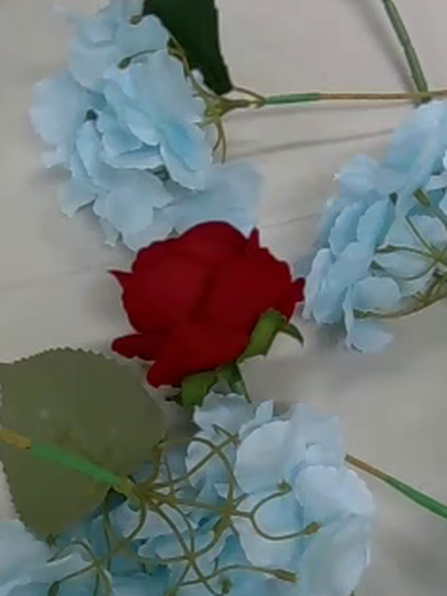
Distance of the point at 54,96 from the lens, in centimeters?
40.6cm

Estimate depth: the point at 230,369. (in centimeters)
33.9cm

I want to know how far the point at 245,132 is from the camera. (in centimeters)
44.5cm

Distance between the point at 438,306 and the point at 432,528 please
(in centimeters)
11.3cm

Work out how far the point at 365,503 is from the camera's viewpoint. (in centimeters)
29.3cm

